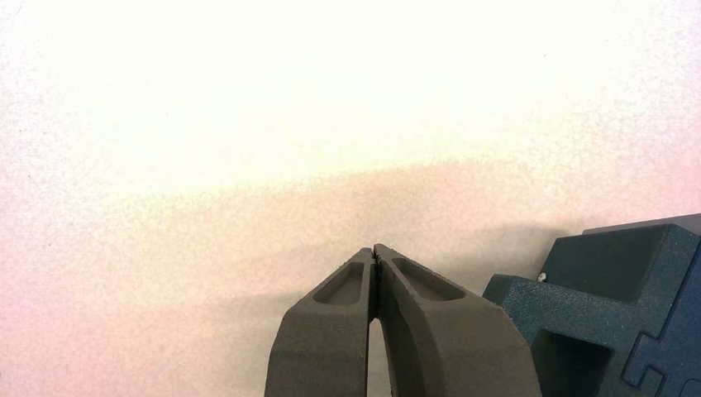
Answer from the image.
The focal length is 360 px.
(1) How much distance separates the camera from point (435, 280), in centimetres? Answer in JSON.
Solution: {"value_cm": 10.2}
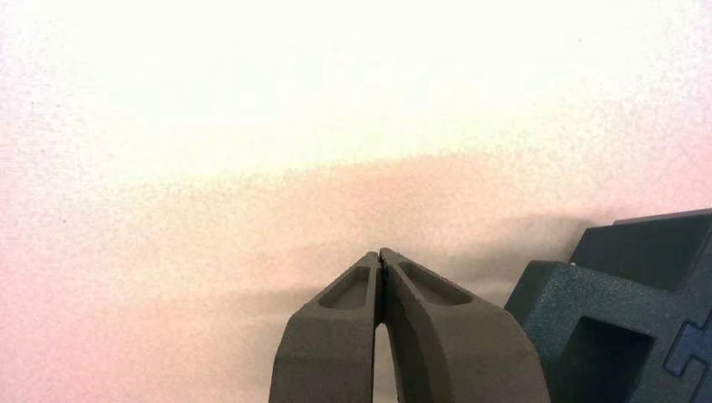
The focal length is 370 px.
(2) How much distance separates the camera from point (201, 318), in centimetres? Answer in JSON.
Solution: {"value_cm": 19.9}
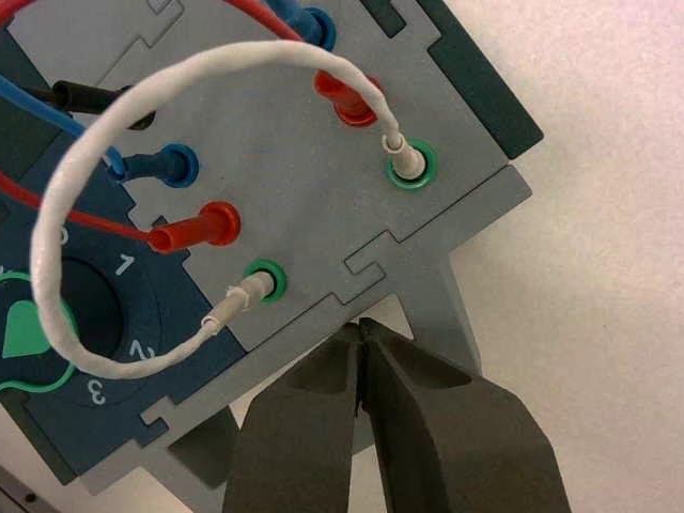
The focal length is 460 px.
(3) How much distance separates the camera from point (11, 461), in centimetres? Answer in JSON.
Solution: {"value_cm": 30.7}
